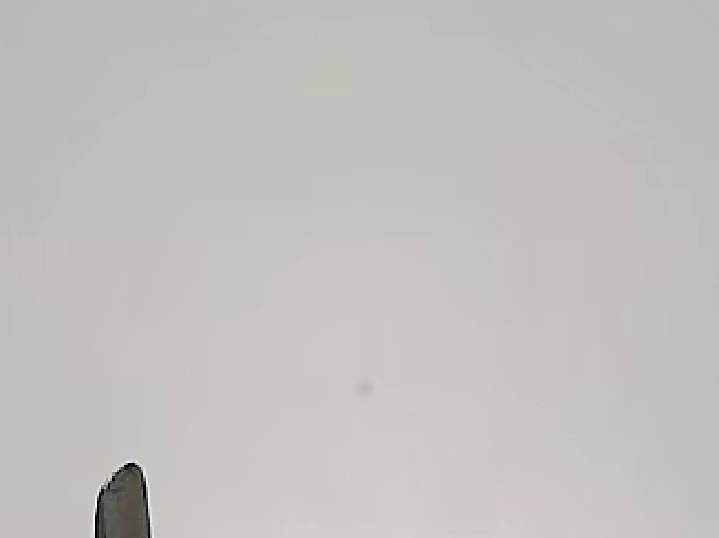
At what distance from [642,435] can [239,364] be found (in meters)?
0.082

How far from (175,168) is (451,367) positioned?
0.251ft

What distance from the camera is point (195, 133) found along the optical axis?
336 millimetres

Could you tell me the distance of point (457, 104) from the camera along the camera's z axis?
336 mm

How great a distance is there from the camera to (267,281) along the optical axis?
0.317 meters

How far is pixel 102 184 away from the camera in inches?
13.01

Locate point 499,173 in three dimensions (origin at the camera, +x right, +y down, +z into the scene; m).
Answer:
(0.030, -0.021, 0.326)

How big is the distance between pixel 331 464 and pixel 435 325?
3.6 cm

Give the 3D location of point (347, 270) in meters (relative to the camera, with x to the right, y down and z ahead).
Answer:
(-0.003, 0.000, 0.317)

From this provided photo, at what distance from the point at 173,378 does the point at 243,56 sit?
0.081m

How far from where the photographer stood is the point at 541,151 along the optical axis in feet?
1.079

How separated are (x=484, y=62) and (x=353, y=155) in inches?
1.50

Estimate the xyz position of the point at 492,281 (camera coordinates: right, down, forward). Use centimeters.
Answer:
(2.7, 0.2, 31.4)

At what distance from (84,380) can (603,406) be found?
10.5 cm

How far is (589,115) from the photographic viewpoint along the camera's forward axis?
13.11 inches

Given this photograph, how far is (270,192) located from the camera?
1.073ft

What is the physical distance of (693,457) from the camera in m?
0.293

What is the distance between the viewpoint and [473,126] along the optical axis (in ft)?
1.091
